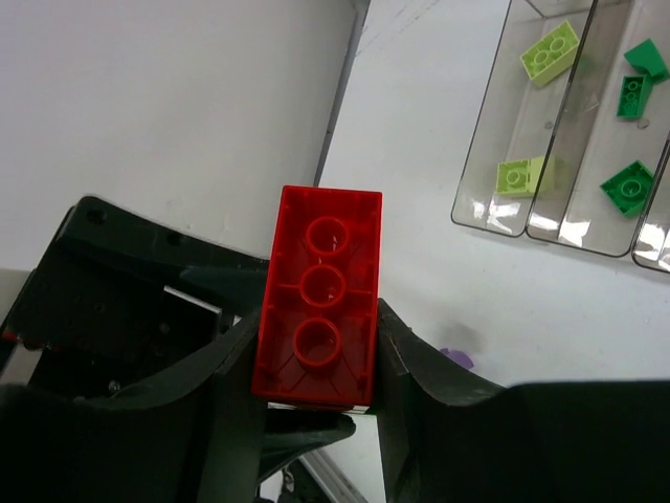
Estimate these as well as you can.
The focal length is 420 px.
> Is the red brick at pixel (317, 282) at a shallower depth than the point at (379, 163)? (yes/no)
yes
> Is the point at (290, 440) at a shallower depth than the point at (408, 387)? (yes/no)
no
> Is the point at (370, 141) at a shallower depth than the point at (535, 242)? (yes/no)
no
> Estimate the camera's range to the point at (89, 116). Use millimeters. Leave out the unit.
537
